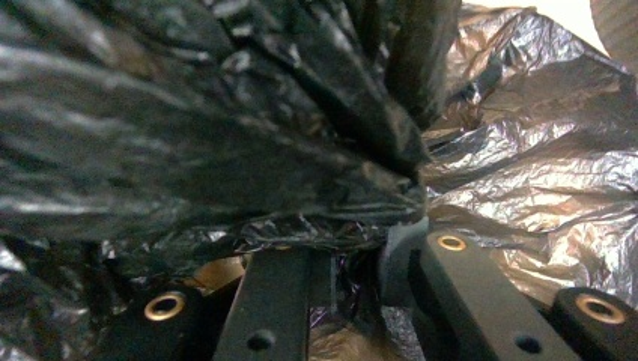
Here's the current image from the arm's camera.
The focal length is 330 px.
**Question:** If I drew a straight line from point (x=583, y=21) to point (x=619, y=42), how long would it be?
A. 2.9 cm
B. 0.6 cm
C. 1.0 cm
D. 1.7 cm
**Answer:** A. 2.9 cm

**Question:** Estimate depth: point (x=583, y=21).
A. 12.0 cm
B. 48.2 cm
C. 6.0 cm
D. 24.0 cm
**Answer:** D. 24.0 cm

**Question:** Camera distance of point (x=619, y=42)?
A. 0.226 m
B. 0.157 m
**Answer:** A. 0.226 m

